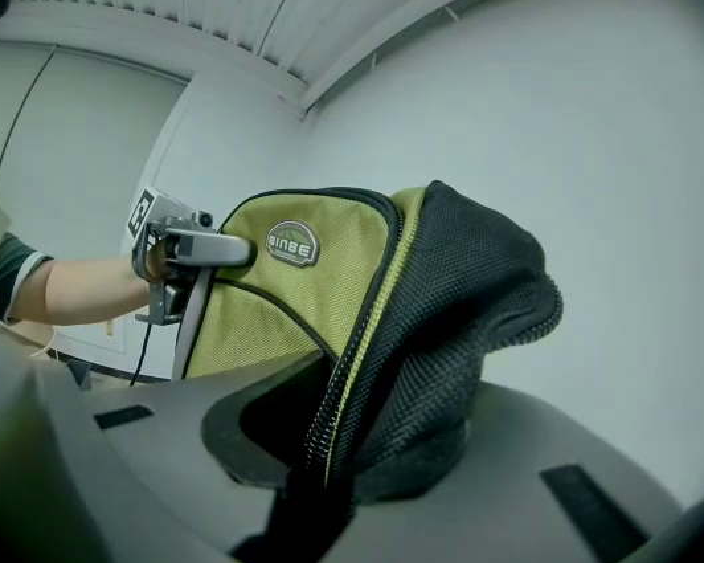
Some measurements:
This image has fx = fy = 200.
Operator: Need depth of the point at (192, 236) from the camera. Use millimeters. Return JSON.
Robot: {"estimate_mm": 149}
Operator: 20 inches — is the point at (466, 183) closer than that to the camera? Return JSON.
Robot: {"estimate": true}
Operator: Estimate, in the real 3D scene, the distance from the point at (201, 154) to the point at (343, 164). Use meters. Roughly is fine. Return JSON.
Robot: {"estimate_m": 0.99}
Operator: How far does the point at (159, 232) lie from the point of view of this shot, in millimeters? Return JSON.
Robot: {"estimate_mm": 157}
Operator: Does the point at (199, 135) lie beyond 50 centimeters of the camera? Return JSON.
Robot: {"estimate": true}
